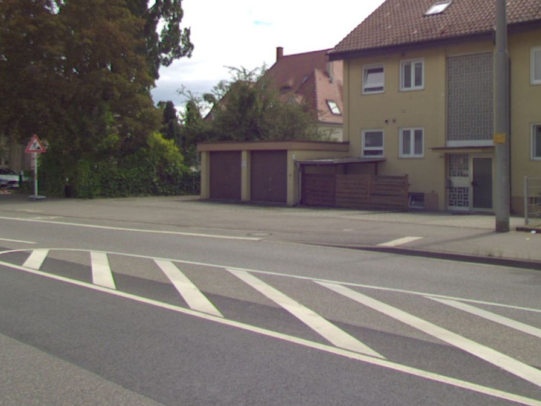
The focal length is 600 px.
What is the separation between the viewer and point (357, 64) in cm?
2513

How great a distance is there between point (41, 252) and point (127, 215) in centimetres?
1081

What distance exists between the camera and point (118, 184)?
93.4 ft

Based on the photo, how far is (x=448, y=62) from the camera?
2278 cm

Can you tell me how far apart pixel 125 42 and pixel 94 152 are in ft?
17.7

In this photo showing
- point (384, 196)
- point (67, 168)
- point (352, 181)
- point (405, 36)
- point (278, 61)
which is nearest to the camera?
point (384, 196)

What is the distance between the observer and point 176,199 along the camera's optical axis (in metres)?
31.0

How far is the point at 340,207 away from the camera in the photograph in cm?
2288

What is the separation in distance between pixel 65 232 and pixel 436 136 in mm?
13998

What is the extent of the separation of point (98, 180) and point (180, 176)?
4661mm

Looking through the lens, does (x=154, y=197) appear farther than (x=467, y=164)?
Yes

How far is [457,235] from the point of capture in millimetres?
14061

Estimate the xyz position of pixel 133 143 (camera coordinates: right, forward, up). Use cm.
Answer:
(-636, 2852, 275)

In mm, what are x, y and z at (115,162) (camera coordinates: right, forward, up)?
(-7466, 29593, 1953)

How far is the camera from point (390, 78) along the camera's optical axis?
24.7 meters

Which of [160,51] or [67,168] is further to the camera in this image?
[160,51]

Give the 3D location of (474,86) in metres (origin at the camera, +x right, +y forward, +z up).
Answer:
(7.76, 22.12, 4.30)

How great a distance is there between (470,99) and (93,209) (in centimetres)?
1670

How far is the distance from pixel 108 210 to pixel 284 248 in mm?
15416

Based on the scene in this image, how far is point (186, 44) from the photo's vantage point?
5048cm

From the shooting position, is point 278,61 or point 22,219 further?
point 278,61

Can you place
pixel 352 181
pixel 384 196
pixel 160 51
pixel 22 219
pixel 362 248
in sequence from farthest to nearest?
1. pixel 160 51
2. pixel 352 181
3. pixel 22 219
4. pixel 384 196
5. pixel 362 248

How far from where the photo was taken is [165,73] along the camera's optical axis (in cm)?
5206
